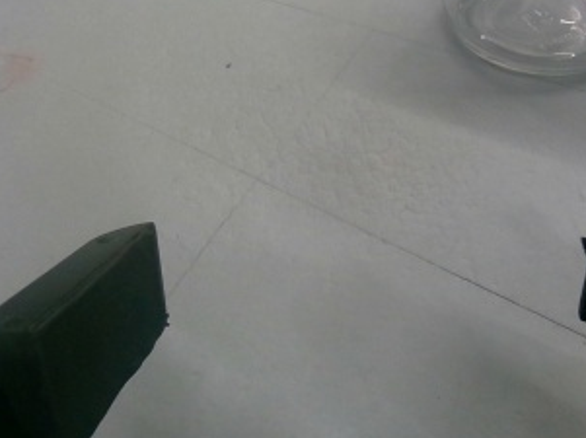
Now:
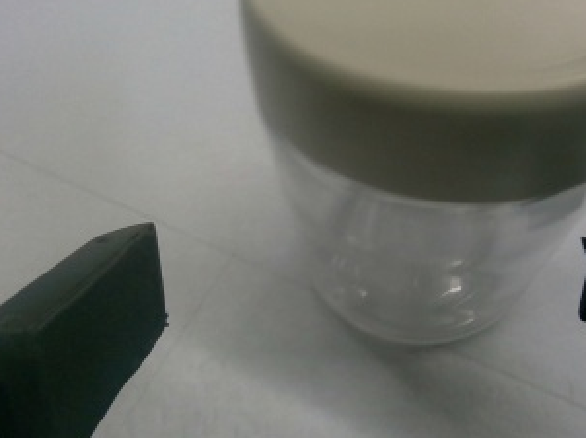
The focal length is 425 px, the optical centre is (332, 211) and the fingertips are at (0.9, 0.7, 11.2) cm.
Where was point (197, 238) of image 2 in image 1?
[336, 17]
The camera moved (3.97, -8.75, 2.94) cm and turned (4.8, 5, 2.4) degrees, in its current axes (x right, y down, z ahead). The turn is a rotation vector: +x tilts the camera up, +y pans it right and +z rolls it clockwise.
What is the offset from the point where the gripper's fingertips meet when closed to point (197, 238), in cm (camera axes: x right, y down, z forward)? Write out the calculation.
Match in image 1: (336, 17)
Lens distortion: small
Without the rotation = (336, 17) rotated by (-4.8, -5, -2.4) degrees = (292, 59)
Parallax in y = 59 - 238 = -179 px
Pixels from centre = 59 - 211 = -152 px
Depth = (focal length · move down - pixels from centre · move ahead) / parallax = (425 · (-8.75) - (-152) · 2.94) / (-179) = (-3718.75 - (-446.88)) / (-179) = -3271.87 / (-179) = 18.3 cm
Right of the camera = (x - centre x) · depth / focal length = (197 - 332) · 18.3 / 425 = -5.8 cm
Down from the camera = (y - centre y) · depth / focal length = (238 - 211) · 18.3 / 425 = 1.2 cm
Offset = (right, down, depth) - fingertips = (-5.8, 1.2, 18.3) - (0.9, 0.7, 11.2) = (-6.7, 0.5, 7.1) cm
Between the fingers? no
